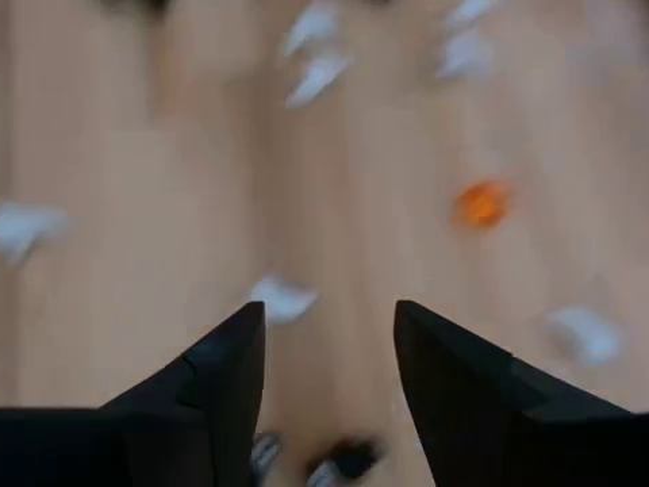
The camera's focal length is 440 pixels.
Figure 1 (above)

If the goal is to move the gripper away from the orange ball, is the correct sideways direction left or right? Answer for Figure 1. left
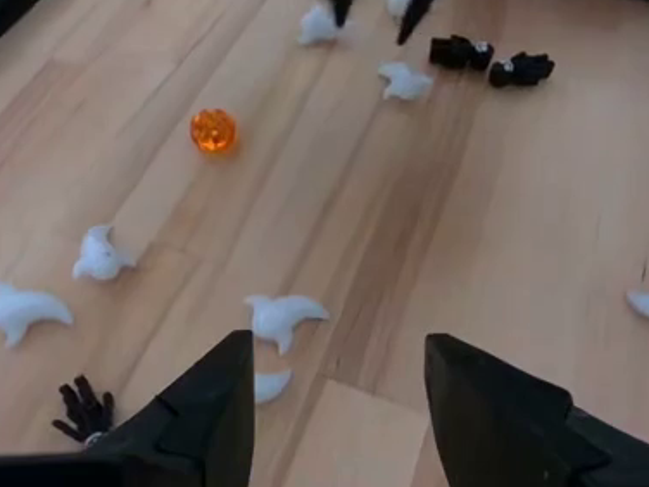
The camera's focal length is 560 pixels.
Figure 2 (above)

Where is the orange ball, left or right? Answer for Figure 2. left
